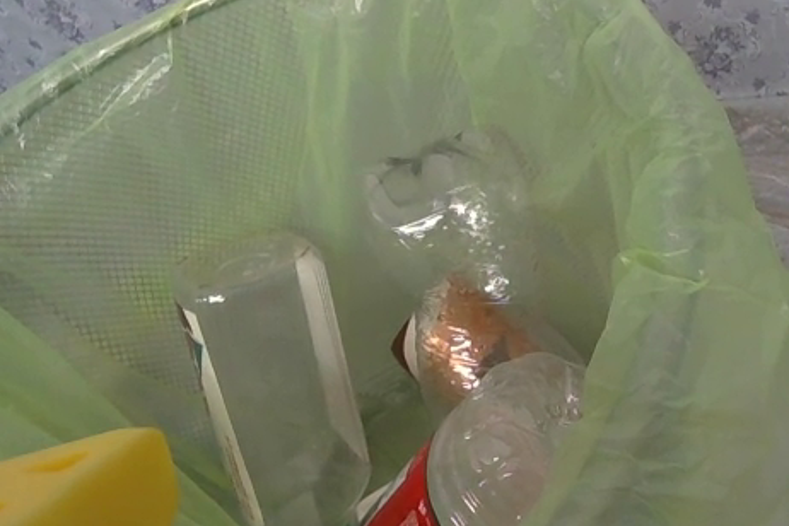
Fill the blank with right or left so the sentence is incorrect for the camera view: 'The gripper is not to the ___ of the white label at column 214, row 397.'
right

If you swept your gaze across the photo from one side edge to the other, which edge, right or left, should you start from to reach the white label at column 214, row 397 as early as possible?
left

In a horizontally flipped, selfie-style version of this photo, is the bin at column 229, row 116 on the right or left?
right

